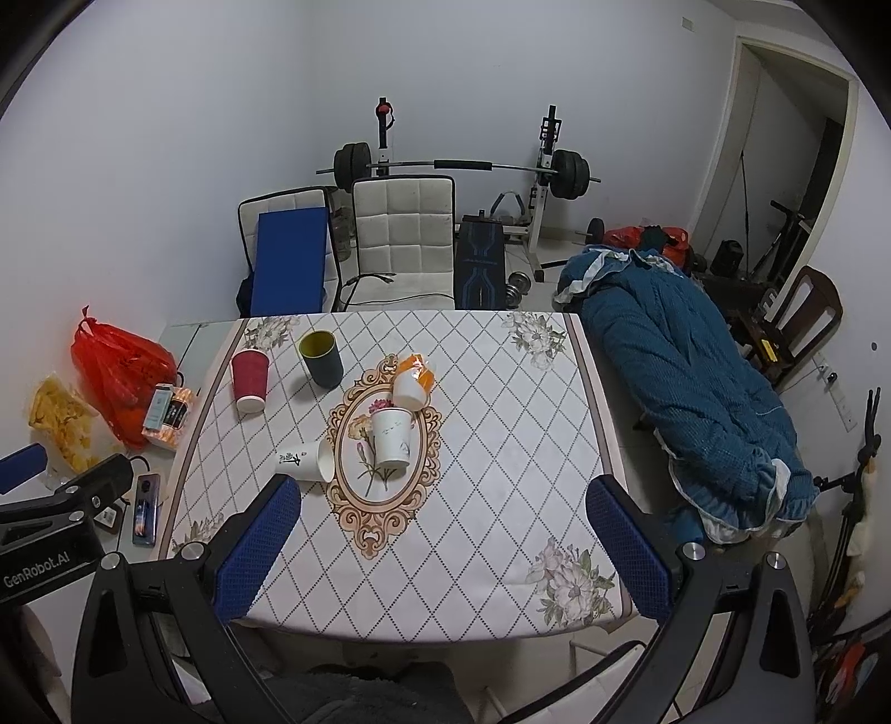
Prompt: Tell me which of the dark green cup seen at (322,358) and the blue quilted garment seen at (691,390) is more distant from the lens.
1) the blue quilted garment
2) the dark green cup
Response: 1)

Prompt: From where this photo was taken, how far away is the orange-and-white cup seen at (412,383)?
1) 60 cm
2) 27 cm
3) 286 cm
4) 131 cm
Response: 1)

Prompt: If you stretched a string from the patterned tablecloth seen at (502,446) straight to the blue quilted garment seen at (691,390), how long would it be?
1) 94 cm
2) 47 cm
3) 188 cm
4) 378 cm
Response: 1)

